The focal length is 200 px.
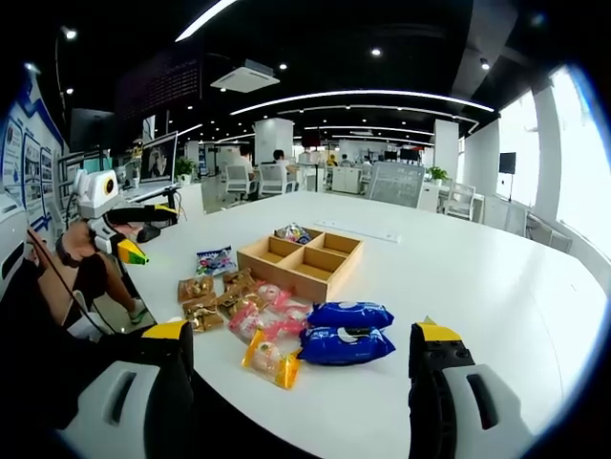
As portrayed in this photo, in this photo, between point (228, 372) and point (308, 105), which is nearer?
point (228, 372)

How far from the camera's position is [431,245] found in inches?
21.25

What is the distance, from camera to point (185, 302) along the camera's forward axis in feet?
0.953

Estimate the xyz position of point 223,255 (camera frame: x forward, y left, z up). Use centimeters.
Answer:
(40.9, 16.8, -4.8)

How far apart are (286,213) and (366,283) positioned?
52.6 cm

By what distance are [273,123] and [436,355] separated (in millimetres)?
5529

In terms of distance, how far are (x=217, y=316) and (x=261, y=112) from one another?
5.959 metres

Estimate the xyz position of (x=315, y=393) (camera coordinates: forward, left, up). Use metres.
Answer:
(0.168, -0.015, -0.174)

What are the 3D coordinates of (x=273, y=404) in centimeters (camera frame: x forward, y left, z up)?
(15.2, 3.0, -17.9)

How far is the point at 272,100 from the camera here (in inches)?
163.09

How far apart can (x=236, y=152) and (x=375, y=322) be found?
564.7cm

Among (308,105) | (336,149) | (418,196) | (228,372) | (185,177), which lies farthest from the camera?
(336,149)

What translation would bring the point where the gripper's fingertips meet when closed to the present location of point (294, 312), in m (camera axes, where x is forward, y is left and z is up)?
(0.142, 0.022, -0.056)

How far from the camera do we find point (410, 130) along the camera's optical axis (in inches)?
187.88

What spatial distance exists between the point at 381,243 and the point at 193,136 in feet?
21.142

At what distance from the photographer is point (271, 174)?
335.6 cm

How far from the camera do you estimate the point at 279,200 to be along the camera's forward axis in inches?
42.76

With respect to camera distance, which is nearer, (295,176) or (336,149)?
(295,176)

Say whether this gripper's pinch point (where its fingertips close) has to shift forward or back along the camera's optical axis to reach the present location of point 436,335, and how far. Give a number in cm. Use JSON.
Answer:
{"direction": "back", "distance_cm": 5.3}

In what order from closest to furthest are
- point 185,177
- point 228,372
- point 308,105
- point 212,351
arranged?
point 228,372 → point 212,351 → point 185,177 → point 308,105

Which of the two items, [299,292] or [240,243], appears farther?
[240,243]

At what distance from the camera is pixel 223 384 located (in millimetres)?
168

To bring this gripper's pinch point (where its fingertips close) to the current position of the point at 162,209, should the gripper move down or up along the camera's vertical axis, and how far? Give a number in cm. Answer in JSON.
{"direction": "up", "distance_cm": 9.8}

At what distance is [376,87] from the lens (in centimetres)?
308.0

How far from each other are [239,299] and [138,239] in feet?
1.625

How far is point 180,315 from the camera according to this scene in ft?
0.868

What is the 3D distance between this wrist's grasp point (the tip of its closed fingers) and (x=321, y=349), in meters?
0.101
